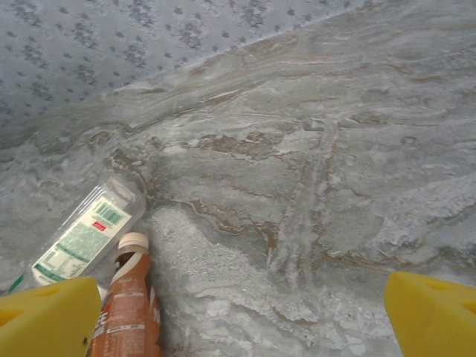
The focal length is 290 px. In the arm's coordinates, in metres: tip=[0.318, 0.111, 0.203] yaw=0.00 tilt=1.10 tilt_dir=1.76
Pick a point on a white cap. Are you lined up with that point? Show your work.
White cap: pixel (134, 238)
Spot straight below the gripper: (321, 345)
Gap right in the picture ~ -0.183 m
Gap up in the picture ~ 0.111 m
Picture right, in the arm's axes = (cos(yaw), sin(yaw)) = (cos(0.00), sin(0.00)) = (1.000, 0.000)
Picture up, in the arm's axes = (-sin(yaw), cos(yaw)) = (0.000, 1.000)
Move = gap right * picture right + gap up * picture up = -0.183 * (1.000, 0.000) + 0.111 * (0.000, 1.000) = (-0.183, 0.111) m
New position = tip + move = (0.318, 0.111) + (-0.183, 0.111) = (0.135, 0.222) m
Length of the move = sqrt((-0.183)**2 + 0.111**2) = 0.214 m
Lined up (within 0.02 m)? 0.214 >= 0.02, so no
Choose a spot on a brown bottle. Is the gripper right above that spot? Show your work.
Brown bottle: pixel (128, 327)
Spot straight below the gripper: (321, 345)
Gap right in the picture ~ -0.149 m
Gap up in the picture ~ 0.015 m
Picture right, in the arm's axes = (cos(yaw), sin(yaw)) = (cos(0.00), sin(0.00)) = (1.000, 0.000)
Picture up, in the arm's axes = (-sin(yaw), cos(yaw)) = (0.000, 1.000)
Move = gap right * picture right + gap up * picture up = -0.149 * (1.000, 0.000) + 0.015 * (0.000, 1.000) = (-0.149, 0.015) m
New position = tip + move = (0.318, 0.111) + (-0.149, 0.015) = (0.169, 0.126) m
Length of the move = sqrt((-0.149)**2 + 0.015**2) = 0.150 m
Lined up (within 0.02 m)? 0.150 >= 0.02, so no
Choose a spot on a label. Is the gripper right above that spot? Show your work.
Label: pixel (85, 239)
Spot straight below the gripper: (321, 345)
Gap right in the picture ~ -0.227 m
Gap up in the picture ~ 0.105 m
Picture right, in the arm's axes = (cos(yaw), sin(yaw)) = (cos(0.00), sin(0.00)) = (1.000, 0.000)
Picture up, in the arm's axes = (-sin(yaw), cos(yaw)) = (0.000, 1.000)
Move = gap right * picture right + gap up * picture up = -0.227 * (1.000, 0.000) + 0.105 * (0.000, 1.000) = (-0.227, 0.105) m
New position = tip + move = (0.318, 0.111) + (-0.227, 0.105) = (0.091, 0.216) m
Length of the move = sqrt((-0.227)**2 + 0.105**2) = 0.250 m
Lined up (within 0.02 m)? 0.250 >= 0.02, so no
